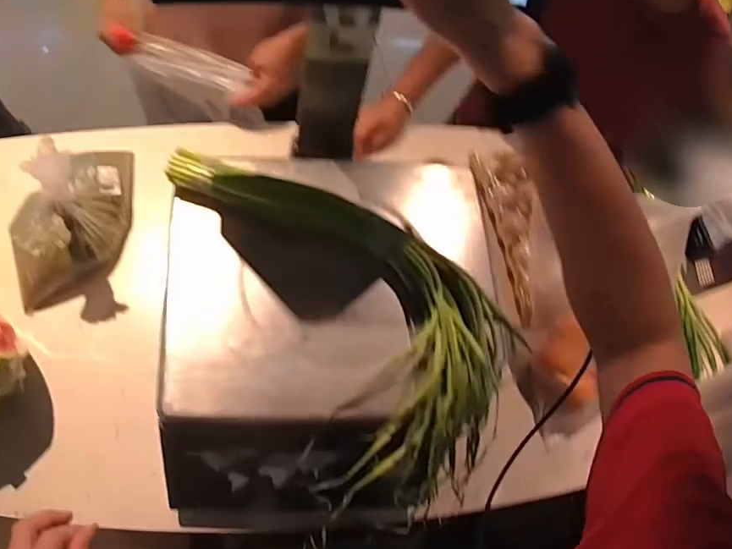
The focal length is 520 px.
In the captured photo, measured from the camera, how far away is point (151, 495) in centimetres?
54.9

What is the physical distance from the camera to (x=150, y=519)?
538 mm

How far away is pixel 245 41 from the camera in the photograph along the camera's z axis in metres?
0.768

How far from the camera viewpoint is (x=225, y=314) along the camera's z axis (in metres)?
0.490

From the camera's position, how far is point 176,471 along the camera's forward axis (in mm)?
487

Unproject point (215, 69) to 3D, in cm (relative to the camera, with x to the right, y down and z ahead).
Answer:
(-23.1, -32.9, 76.1)

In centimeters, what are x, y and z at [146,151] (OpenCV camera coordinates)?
(-33.0, -18.9, 72.9)

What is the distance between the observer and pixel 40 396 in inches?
21.61

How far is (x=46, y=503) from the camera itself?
0.511 metres

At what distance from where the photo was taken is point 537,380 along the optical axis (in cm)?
68.4

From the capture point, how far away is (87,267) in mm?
608
